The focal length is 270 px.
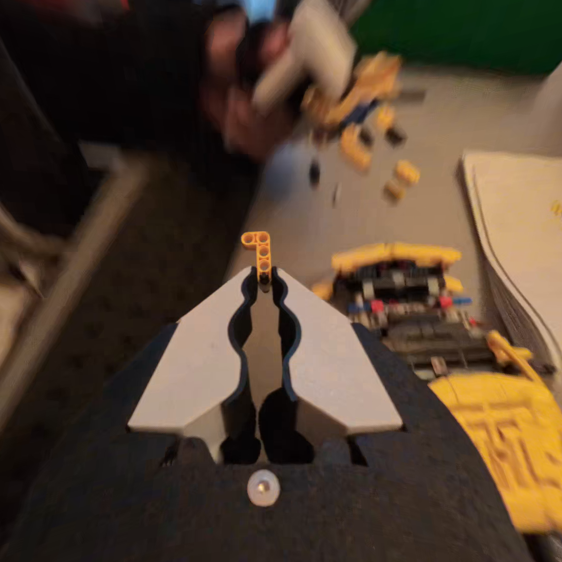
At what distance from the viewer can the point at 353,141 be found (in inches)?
12.81

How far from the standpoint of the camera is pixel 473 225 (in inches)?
10.76

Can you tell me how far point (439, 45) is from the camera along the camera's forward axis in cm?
37.9

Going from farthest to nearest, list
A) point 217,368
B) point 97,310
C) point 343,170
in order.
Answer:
1. point 343,170
2. point 97,310
3. point 217,368

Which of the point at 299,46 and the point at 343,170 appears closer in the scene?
the point at 299,46

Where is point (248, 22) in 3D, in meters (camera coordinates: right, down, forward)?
(-0.022, -0.161, 0.184)

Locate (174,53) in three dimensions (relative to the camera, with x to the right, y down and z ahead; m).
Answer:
(-0.091, -0.189, 0.240)

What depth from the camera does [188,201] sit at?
0.24 m

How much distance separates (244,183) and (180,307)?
141 millimetres

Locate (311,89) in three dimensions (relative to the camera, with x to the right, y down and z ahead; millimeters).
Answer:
(15, -95, 147)

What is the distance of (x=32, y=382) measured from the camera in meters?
0.16

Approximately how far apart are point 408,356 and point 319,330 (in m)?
0.10

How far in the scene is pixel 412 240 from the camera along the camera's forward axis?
0.26 metres

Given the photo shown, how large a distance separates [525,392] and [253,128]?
0.790ft

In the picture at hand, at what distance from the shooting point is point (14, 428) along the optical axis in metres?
0.15

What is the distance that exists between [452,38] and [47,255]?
1.700ft

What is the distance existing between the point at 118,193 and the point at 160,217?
0.08m

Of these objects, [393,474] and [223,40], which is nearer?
[393,474]

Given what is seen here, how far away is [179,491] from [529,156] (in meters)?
0.43

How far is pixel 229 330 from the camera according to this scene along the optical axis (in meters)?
0.09

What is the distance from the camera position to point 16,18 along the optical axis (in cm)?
22.3

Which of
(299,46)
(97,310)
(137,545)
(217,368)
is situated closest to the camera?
(137,545)
